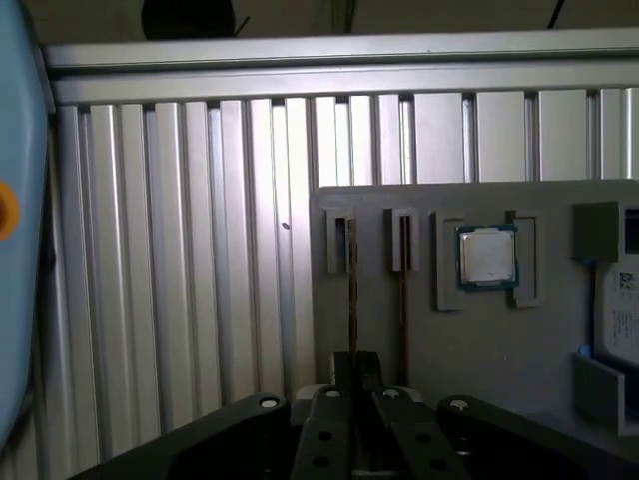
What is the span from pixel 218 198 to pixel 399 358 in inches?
5.90

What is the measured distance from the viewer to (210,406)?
0.248 m

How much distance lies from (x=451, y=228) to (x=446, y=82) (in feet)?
0.300

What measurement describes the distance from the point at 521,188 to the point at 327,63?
0.466ft

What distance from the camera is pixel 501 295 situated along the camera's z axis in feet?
0.795

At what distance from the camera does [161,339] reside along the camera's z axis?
0.814 feet

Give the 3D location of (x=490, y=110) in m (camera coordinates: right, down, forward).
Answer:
(0.106, -0.083, 0.244)

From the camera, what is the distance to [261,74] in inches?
9.64

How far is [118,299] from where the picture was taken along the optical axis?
0.805 ft

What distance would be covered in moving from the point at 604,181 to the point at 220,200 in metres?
0.238

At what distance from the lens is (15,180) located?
0.684 ft

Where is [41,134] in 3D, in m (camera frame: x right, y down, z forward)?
(-0.152, -0.060, 0.213)

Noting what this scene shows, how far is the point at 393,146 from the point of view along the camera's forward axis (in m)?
0.244

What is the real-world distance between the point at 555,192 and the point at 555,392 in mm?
125

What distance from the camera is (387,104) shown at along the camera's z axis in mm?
243

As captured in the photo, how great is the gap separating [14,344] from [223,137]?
6.48 inches

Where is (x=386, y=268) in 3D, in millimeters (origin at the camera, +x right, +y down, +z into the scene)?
(40, 15, 240)

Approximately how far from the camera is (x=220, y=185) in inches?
9.66
